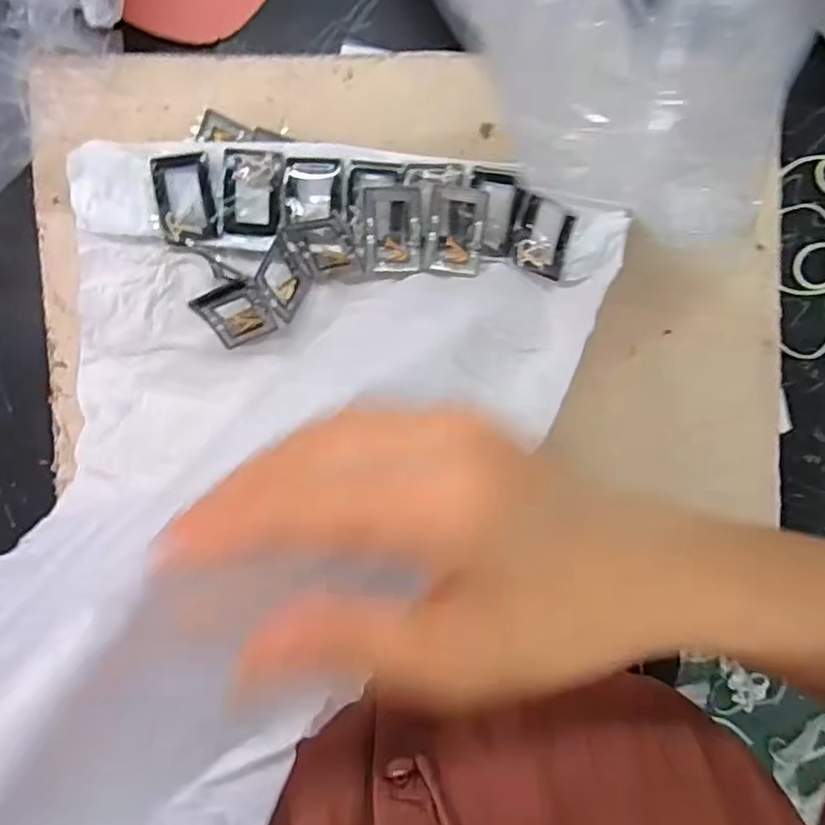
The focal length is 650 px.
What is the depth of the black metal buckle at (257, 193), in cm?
32.2
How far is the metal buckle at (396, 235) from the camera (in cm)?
32.3
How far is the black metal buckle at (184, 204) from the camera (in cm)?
31.9
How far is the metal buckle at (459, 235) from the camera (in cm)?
32.3
